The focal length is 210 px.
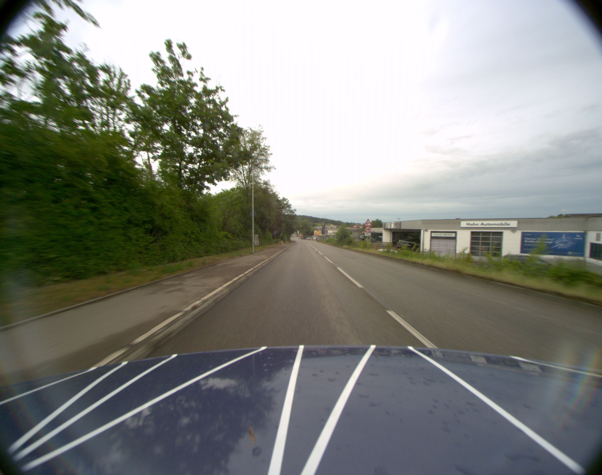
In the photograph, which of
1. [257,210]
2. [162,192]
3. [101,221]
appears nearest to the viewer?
[101,221]

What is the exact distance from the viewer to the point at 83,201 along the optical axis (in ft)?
20.6

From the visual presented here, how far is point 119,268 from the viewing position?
7.40 metres

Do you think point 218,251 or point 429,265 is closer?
point 429,265

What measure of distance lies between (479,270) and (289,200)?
65.7 m

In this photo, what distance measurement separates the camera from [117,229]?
7327mm

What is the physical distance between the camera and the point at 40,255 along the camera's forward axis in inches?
207

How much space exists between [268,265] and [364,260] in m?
6.46

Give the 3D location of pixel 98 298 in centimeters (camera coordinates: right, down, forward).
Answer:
(-495, 142, 513)

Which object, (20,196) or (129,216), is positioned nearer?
(20,196)

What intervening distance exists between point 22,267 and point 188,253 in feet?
23.6

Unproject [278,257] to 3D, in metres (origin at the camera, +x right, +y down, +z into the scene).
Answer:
(-2.02, 1.44, 17.80)

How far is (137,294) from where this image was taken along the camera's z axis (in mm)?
5783

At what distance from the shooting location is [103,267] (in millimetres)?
6832

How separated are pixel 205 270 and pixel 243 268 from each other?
1.77 meters

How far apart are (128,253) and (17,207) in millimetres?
3081

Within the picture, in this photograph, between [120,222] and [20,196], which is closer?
[20,196]

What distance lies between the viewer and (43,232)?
530cm

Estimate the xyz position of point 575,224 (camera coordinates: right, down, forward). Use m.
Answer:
(29.04, -1.68, 22.47)

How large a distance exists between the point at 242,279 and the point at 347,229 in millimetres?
27026

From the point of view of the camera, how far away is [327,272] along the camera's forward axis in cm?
963

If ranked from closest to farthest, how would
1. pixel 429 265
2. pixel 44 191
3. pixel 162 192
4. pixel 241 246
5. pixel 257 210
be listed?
1. pixel 44 191
2. pixel 429 265
3. pixel 162 192
4. pixel 241 246
5. pixel 257 210

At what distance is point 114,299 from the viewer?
5.15 m
